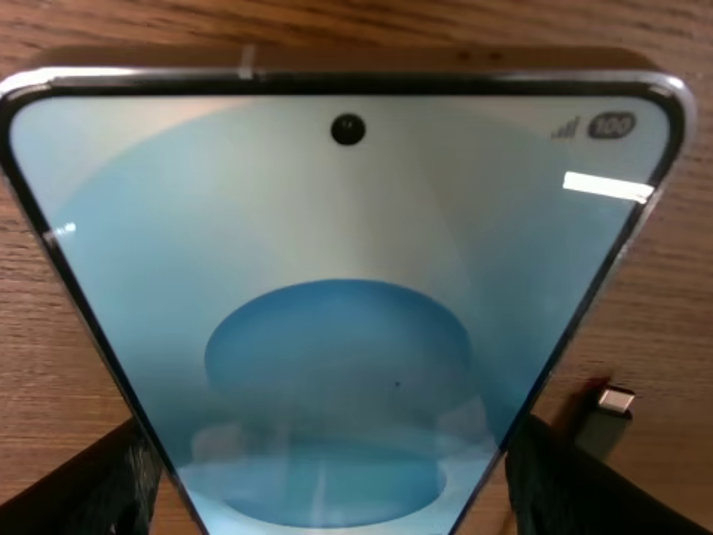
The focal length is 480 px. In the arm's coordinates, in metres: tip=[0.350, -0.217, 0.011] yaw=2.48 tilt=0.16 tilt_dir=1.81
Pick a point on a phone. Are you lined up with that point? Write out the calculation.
Phone: pixel (334, 222)
Going straight down, the gripper lands at: (333, 439)
Error right in the image ≈ -0.001 m
Error up in the image ≈ 0.052 m
Image right, in the arm's axes = (cos(yaw), sin(yaw)) = (cos(2.48), sin(2.48)) = (-0.789, 0.614)
Image up, in the arm's axes = (-sin(yaw), cos(yaw)) = (-0.614, -0.789)
Move = error right × image right + error up × image up = -0.001 × (-0.789, 0.614) + 0.052 × (-0.614, -0.789) = (-0.031, -0.042) m
Goal = tip + move = (0.350, -0.217) + (-0.031, -0.042) = (0.319, -0.259) m
Distance to move = √((-0.031)² + (-0.042)²) = 0.052 m
Lined up (within 0.02 m)? 0.052 ≥ 0.02, so no
